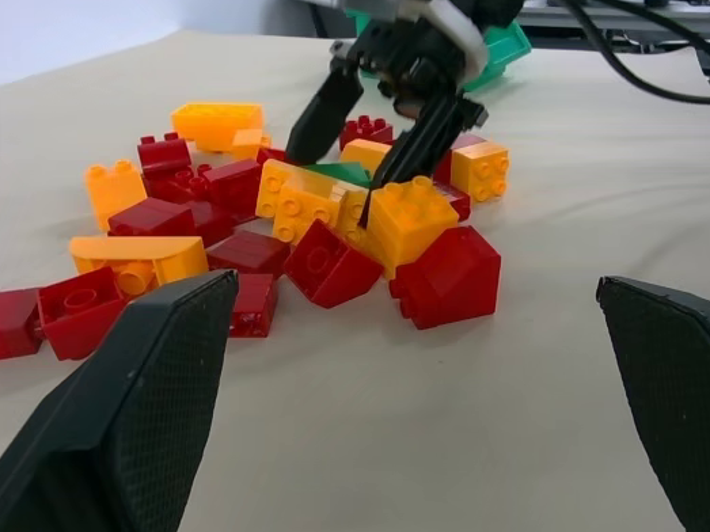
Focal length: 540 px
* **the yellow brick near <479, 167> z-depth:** 331 millimetres
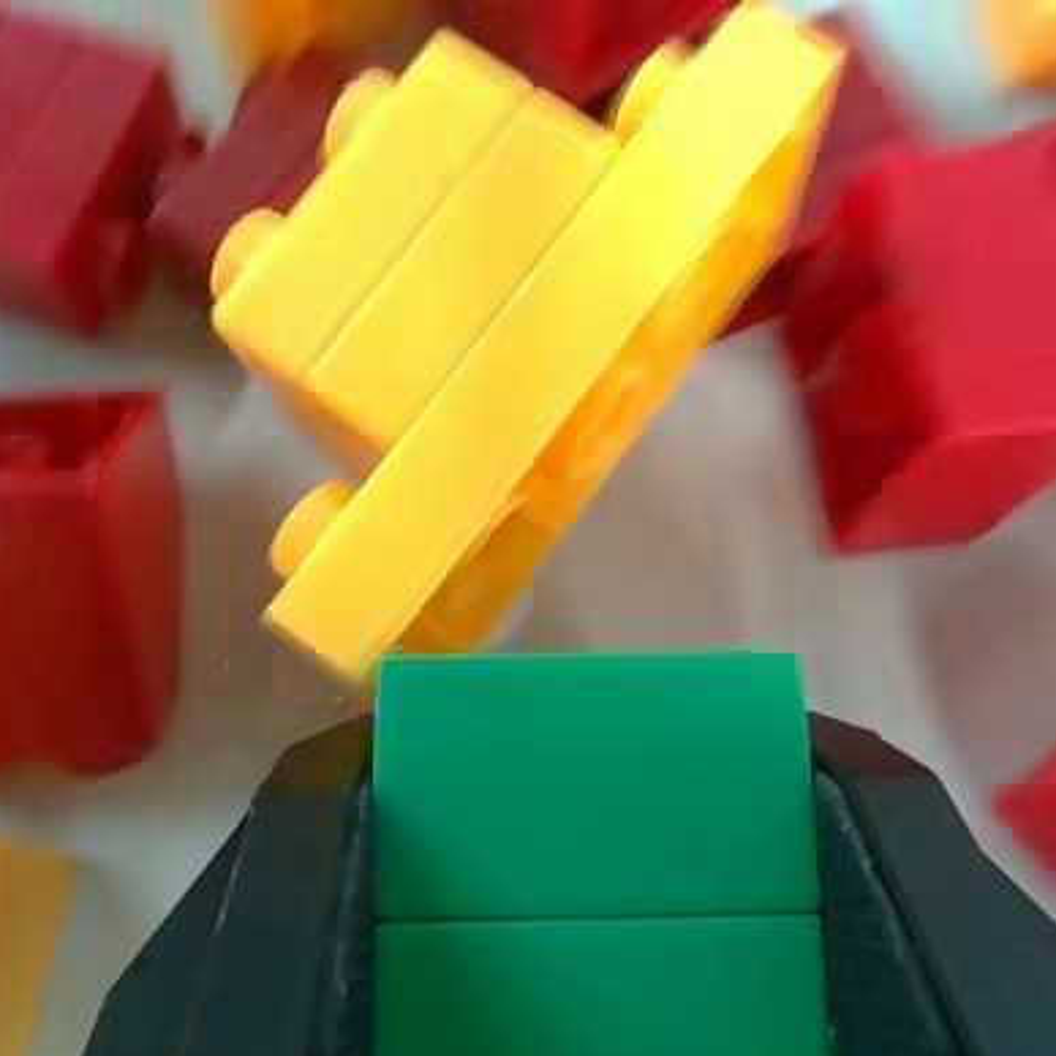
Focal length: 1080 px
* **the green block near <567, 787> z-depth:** 80 millimetres
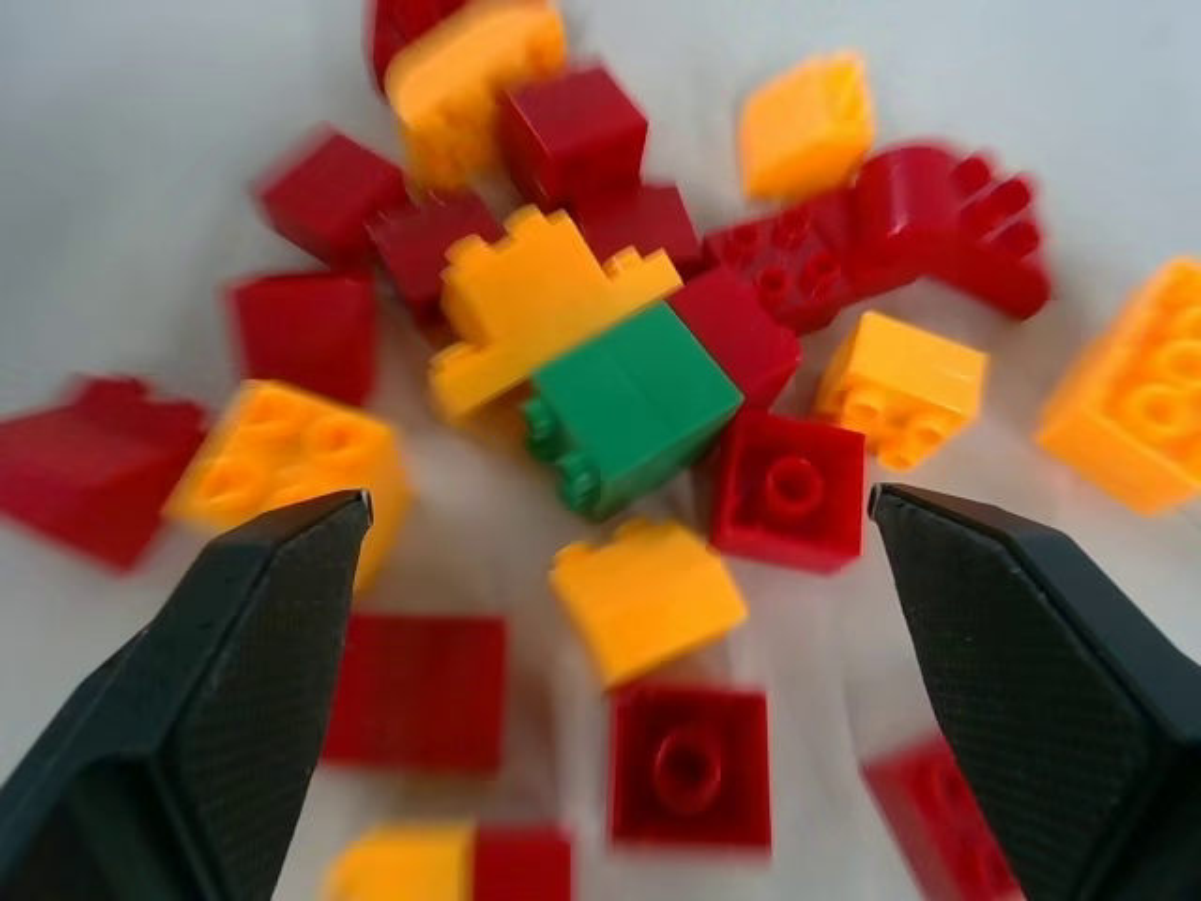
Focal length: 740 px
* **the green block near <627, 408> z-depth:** 145 millimetres
